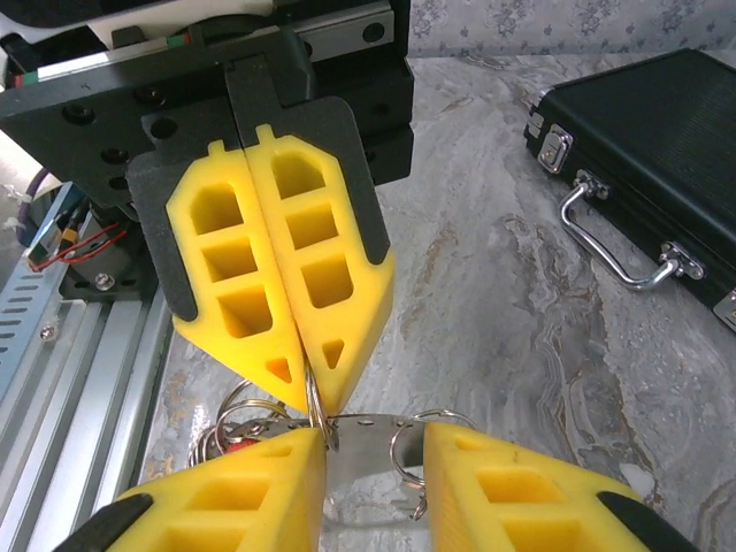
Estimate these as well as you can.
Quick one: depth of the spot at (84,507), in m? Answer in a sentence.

The spot at (84,507) sits 0.252 meters from the camera.

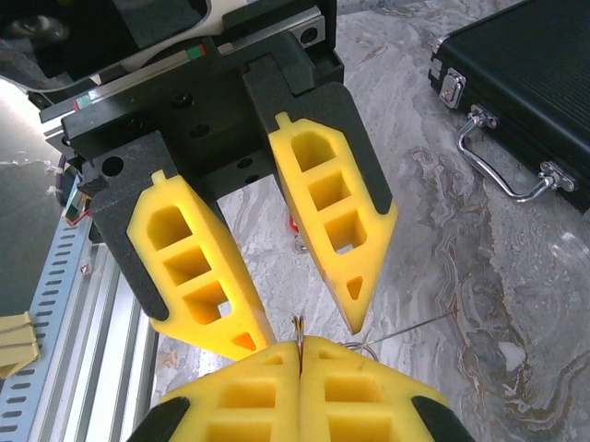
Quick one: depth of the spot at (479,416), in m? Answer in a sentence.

The spot at (479,416) sits 0.258 meters from the camera.

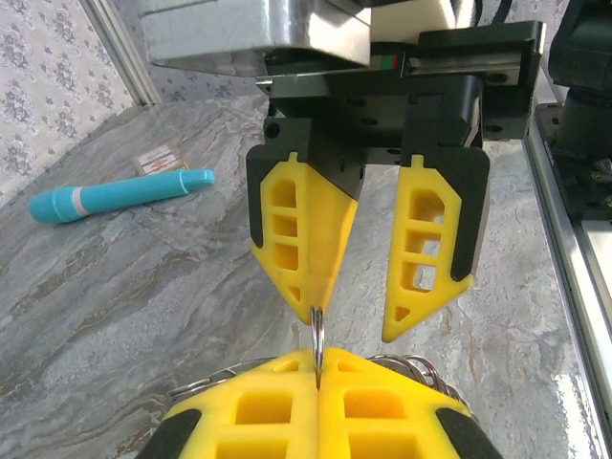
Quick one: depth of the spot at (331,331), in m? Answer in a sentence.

The spot at (331,331) sits 0.295 meters from the camera.

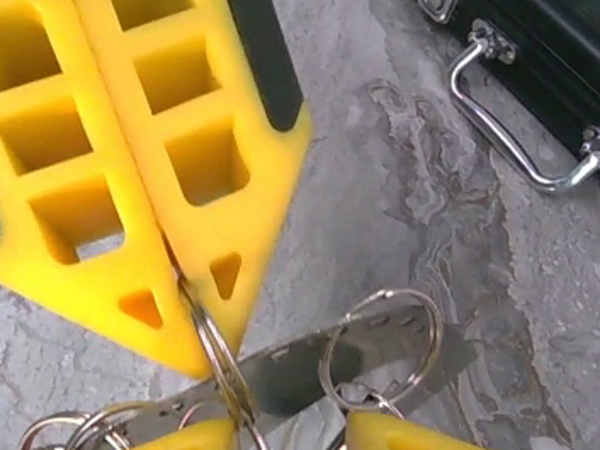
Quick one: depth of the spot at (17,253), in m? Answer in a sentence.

The spot at (17,253) sits 0.086 meters from the camera.

